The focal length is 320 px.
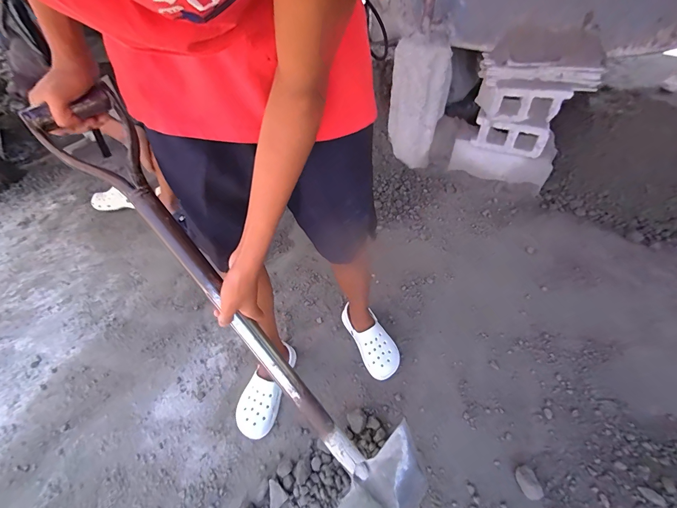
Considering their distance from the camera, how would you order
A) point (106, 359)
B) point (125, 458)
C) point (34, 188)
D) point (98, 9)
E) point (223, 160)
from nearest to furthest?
1. point (98, 9)
2. point (223, 160)
3. point (125, 458)
4. point (106, 359)
5. point (34, 188)

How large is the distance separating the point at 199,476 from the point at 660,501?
1029 millimetres

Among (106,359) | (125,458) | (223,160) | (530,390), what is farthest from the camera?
(106,359)

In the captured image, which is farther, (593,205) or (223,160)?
(593,205)

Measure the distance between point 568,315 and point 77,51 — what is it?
1303mm

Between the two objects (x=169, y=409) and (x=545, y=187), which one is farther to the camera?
(x=545, y=187)

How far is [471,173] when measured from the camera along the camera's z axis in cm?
147.7

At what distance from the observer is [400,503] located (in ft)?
1.88

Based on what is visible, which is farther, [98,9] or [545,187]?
[545,187]

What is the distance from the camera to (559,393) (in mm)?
873

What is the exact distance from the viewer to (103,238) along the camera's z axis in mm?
1315

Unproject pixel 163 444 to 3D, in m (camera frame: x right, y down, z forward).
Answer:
(-0.443, 0.481, 0.814)

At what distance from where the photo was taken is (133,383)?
0.92 metres

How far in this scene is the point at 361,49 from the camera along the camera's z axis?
41.4 cm

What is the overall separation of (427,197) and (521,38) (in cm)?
63.8

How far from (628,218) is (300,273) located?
1.30 metres

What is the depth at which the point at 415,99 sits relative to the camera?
130.0cm

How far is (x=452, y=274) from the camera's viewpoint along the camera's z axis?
3.752 feet

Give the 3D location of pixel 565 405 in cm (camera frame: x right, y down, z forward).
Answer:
(60.1, 40.1, 85.2)

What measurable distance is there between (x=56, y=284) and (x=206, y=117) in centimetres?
118.7

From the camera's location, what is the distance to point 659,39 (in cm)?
111.3

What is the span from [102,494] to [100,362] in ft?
1.18

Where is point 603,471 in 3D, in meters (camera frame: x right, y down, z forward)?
(0.613, 0.503, 0.747)
